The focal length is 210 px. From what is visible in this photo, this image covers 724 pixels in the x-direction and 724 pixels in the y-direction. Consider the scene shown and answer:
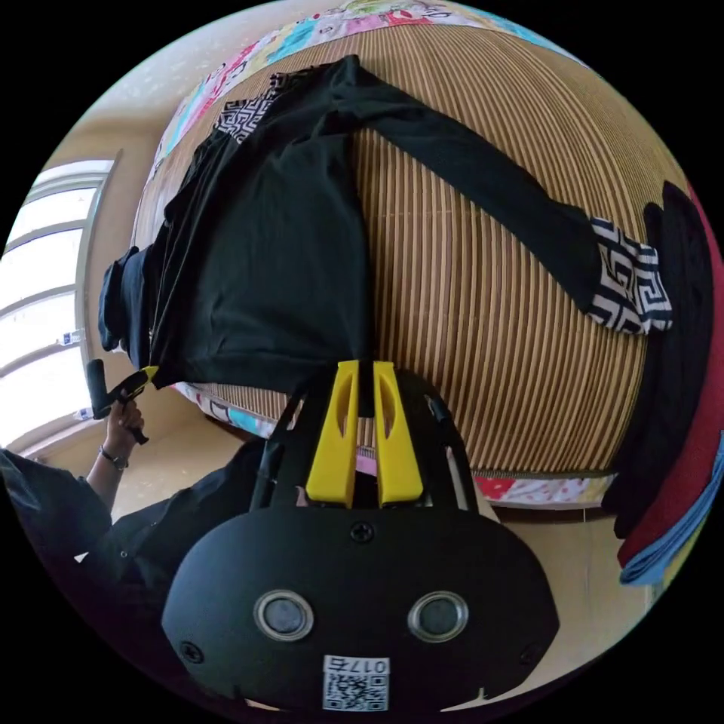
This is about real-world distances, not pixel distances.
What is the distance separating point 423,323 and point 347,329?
5.9cm

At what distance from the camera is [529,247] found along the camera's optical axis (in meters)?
0.107

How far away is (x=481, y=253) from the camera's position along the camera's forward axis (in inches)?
4.84

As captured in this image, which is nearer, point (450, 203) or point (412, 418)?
point (412, 418)

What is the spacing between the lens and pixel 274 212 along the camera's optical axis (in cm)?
17.0

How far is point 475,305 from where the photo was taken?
0.135 meters

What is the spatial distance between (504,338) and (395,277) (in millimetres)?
92

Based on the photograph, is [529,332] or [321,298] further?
[321,298]

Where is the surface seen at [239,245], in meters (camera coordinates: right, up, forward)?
(-0.143, 0.143, 0.196)

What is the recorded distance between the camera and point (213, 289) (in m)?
0.225

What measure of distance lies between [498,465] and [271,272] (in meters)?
0.279

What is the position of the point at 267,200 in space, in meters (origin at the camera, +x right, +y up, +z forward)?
(-0.102, 0.179, 0.170)

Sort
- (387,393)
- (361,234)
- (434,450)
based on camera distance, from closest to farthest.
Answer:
(434,450) → (387,393) → (361,234)

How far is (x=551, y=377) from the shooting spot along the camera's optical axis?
0.123 metres

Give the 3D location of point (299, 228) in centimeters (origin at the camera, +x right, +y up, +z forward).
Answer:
(-5.8, 12.9, 16.5)

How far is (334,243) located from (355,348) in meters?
0.090

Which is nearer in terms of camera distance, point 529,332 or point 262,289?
point 529,332

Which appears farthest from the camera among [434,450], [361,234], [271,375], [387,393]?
[271,375]

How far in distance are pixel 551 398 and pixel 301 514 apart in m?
0.182

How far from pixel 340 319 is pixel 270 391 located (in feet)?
0.400

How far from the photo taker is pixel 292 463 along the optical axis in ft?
0.217

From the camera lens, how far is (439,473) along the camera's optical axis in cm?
6.3

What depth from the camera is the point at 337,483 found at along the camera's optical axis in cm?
6.1
